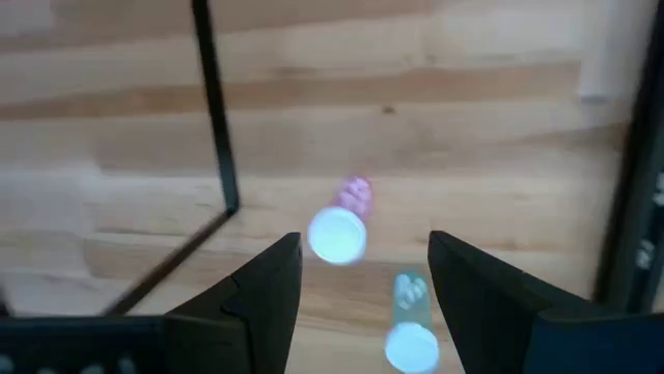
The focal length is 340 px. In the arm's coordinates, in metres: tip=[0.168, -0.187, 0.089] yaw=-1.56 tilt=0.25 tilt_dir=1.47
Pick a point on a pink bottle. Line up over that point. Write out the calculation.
Pink bottle: at (342, 222)
Where the gripper would land: (399, 165)
Error right in the image: about -0.020 m
Error up in the image: about -0.012 m
Image right, in the arm's axes = (cos(yaw), sin(yaw)) = (cos(-1.56), sin(-1.56)) = (0.011, -1.000)
Image up, in the arm's axes = (-sin(yaw), cos(yaw)) = (1.000, 0.011)
Move = error right * image right + error up * image up = -0.020 * (0.011, -1.000) + (-0.012) * (1.000, 0.011) = (-0.012, 0.020) m
Goal = tip + move = (0.168, -0.187) + (-0.012, 0.020) = (0.156, -0.167) m
Distance to move = sqrt((-0.012)^2 + 0.020^2) = 0.023 m
Lined up to begin with (within 0.02 m)? 0.023 >= 0.02, so no
